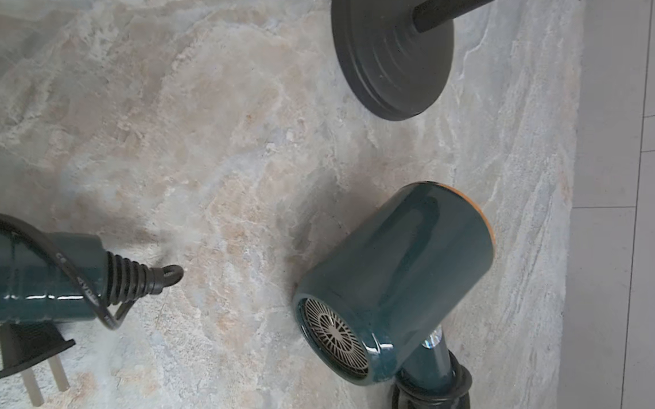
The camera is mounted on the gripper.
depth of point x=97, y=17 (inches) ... 6.4
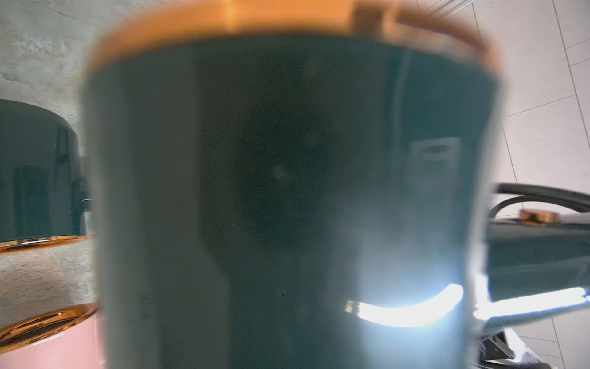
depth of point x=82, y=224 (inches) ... 7.8
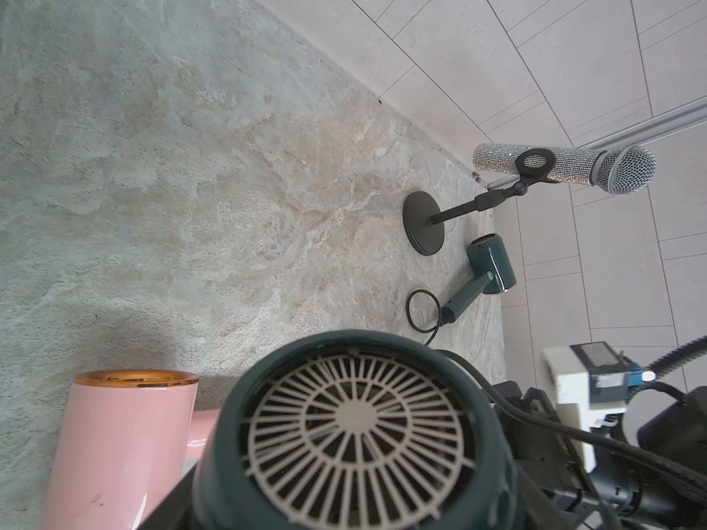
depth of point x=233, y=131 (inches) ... 13.2
